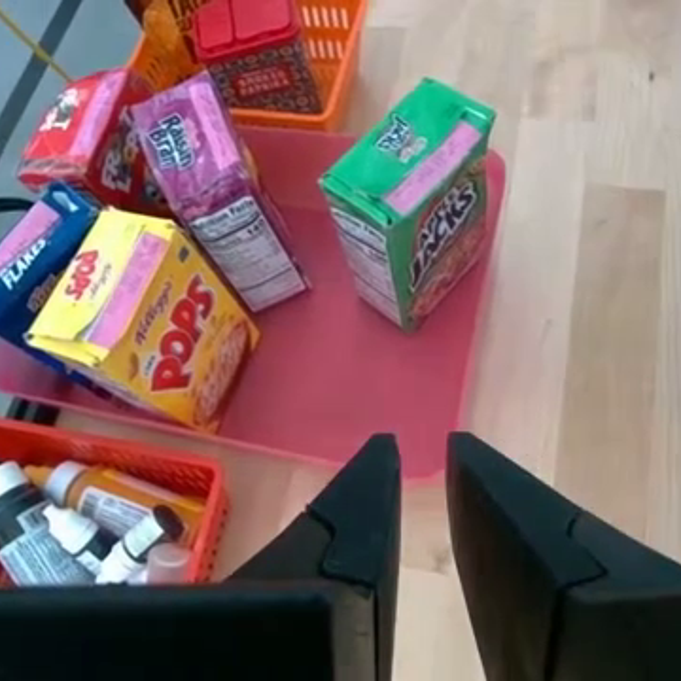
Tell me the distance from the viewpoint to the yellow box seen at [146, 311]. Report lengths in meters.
0.268 meters.
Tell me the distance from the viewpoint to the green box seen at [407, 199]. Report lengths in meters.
0.260 meters.
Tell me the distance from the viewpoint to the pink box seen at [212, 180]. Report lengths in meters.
0.275 meters.
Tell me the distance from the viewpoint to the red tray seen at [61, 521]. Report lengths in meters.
0.301 meters.
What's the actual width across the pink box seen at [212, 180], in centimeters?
Around 4.0 centimeters, I'd say.
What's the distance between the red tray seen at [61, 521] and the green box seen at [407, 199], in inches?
Somewhere around 9.0 inches.
